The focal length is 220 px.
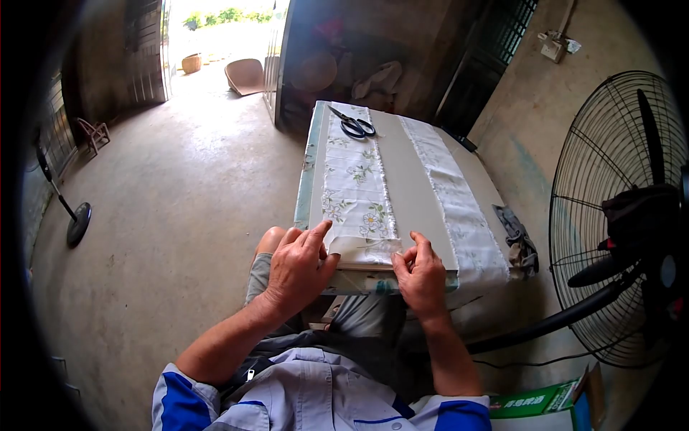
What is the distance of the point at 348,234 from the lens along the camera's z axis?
0.395 m

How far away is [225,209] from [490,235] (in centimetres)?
119.6

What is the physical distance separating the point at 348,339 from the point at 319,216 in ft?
0.986

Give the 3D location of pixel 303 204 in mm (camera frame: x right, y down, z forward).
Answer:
(-110, -28, 419)

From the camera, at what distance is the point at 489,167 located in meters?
0.838

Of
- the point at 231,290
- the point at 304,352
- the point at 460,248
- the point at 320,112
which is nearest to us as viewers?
the point at 304,352

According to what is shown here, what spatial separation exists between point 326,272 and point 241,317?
0.475ft

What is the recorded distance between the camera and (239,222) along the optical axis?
1019mm

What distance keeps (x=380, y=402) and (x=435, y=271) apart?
0.244 meters

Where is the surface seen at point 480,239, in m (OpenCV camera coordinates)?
(0.294, 0.050, 0.484)

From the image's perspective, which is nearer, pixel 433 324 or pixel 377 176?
pixel 433 324

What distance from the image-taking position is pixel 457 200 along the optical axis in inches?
21.38

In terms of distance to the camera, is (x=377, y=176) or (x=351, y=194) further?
(x=377, y=176)

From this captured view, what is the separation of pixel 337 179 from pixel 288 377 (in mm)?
393

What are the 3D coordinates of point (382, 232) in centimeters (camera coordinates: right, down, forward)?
(4.2, 2.7, 41.9)

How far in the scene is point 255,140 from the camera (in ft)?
4.639

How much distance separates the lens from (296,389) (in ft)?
0.814

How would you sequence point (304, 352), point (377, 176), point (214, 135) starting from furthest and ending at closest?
1. point (214, 135)
2. point (377, 176)
3. point (304, 352)

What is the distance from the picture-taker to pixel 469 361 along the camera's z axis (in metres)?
0.289

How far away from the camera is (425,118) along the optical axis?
5.590ft

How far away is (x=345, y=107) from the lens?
682 millimetres

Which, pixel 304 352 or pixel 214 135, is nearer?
pixel 304 352

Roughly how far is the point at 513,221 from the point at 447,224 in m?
0.253
